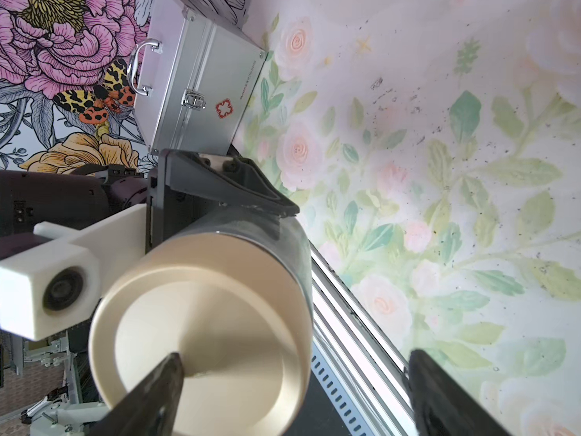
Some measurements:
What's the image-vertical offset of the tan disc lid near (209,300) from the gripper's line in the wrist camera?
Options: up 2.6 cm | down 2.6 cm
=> up 2.6 cm
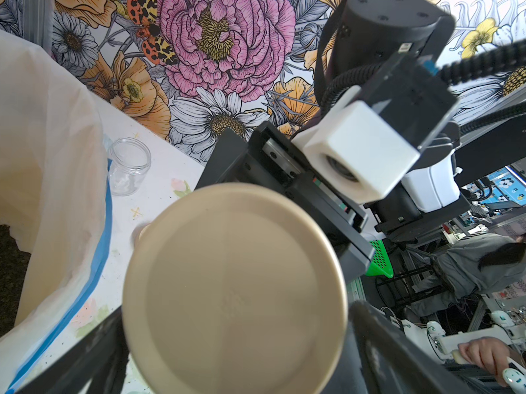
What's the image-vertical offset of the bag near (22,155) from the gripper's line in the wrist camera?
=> Up 0.9 cm.
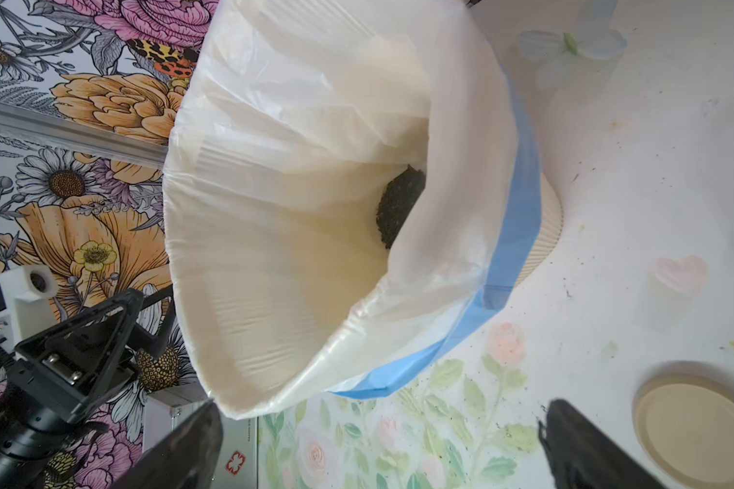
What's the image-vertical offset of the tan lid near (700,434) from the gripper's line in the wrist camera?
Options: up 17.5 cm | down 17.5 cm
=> down 17.5 cm
